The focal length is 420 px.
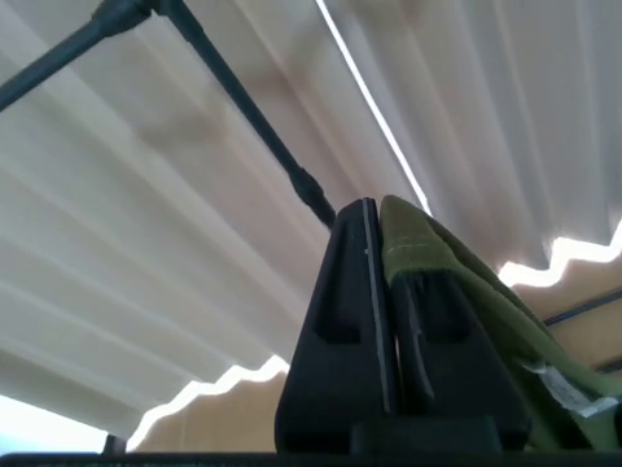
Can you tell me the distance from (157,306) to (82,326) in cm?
21.9

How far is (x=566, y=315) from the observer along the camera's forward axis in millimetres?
1051

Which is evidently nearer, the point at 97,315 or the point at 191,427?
the point at 97,315

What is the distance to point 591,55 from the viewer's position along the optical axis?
720 millimetres

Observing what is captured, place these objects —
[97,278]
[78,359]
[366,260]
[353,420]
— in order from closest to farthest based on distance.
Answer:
[353,420], [366,260], [97,278], [78,359]

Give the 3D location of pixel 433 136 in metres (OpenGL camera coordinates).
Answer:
(0.247, 0.196, -0.848)

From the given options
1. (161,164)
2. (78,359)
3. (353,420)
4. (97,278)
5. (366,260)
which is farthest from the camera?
(78,359)

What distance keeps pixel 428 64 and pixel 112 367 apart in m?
1.260

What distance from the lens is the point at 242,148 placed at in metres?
0.822

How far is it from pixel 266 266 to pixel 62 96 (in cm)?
55.1

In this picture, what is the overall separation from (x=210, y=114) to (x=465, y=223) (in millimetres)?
647

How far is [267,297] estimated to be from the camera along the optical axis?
119.7cm

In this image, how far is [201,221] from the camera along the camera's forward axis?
3.171 feet

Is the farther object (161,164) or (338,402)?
(161,164)

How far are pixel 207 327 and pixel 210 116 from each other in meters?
0.697

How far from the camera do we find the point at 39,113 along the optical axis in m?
0.768

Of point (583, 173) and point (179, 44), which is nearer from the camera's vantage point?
point (179, 44)

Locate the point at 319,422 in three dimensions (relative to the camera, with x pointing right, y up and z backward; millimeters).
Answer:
(1, -31, -71)

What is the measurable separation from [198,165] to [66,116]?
9.09 inches

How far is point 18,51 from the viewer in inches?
27.14

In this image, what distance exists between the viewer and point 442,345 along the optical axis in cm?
8.2

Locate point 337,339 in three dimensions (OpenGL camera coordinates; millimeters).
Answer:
(6, -22, -87)

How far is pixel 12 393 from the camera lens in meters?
1.359
